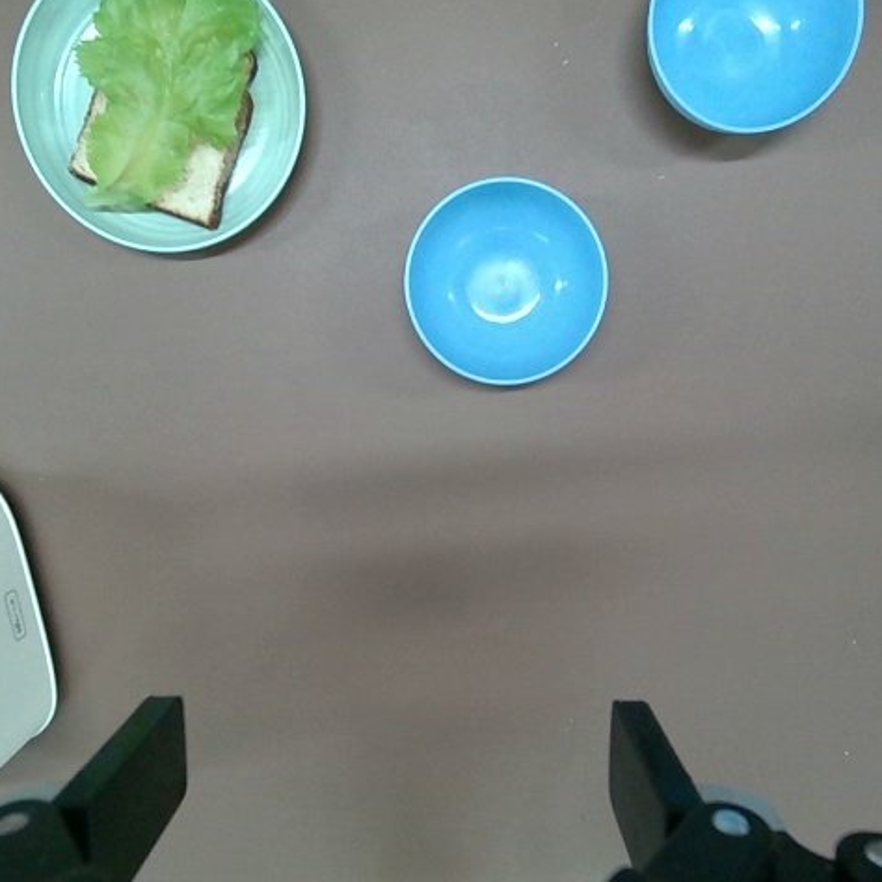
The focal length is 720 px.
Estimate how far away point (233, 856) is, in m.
0.610
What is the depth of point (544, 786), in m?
0.592
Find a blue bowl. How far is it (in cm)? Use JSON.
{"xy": [745, 58], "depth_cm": 48.7}
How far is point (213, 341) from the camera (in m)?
0.532
